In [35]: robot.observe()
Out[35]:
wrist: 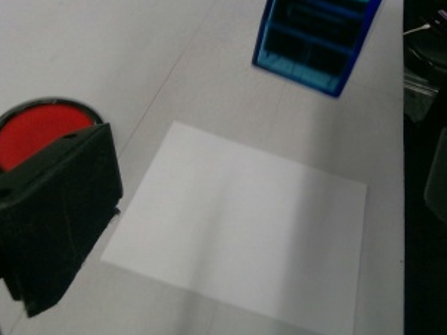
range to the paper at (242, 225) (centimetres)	20.0
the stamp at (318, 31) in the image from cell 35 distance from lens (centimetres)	10.1
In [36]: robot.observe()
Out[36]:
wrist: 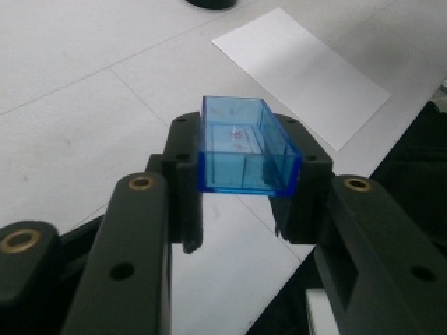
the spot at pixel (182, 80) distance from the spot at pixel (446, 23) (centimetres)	38.0
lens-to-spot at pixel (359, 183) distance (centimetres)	8.1
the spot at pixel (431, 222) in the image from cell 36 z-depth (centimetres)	23.2
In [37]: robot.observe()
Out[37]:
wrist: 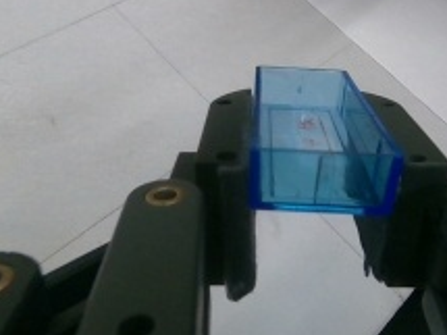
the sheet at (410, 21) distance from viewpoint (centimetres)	26.4
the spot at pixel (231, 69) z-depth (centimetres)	22.9
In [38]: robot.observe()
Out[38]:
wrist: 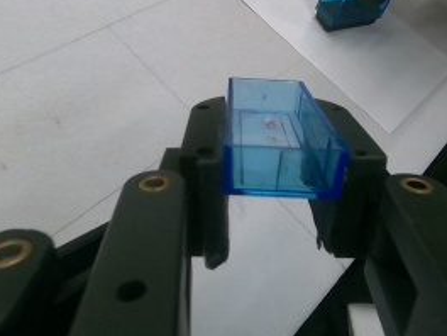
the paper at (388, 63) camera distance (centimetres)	26.6
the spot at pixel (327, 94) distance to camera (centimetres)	24.1
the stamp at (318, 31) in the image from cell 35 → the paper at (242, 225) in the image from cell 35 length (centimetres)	12.9
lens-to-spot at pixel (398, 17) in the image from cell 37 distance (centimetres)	26.4
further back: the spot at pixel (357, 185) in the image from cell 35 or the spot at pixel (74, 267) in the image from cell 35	spot at pixel (357, 185) in the image from cell 35
